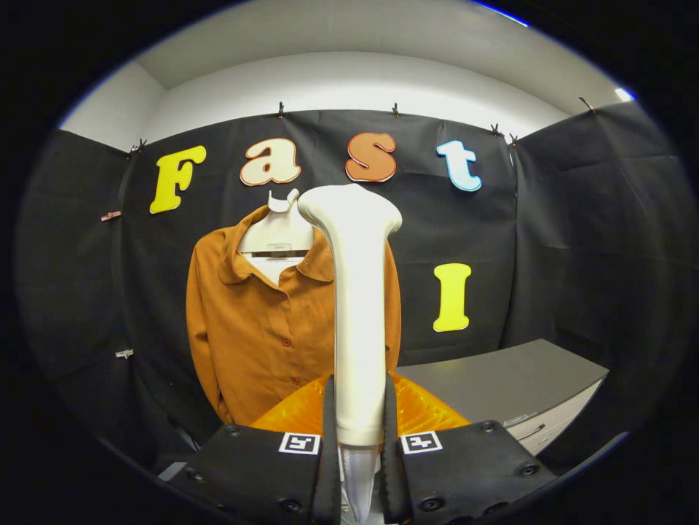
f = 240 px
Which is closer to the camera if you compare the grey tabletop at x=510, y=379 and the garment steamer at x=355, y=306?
garment steamer
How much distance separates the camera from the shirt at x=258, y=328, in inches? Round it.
16
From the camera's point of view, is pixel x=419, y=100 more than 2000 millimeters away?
no
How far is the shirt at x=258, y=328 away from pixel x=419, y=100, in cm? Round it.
129
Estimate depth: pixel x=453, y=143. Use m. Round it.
0.87
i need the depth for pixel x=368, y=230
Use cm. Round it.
14
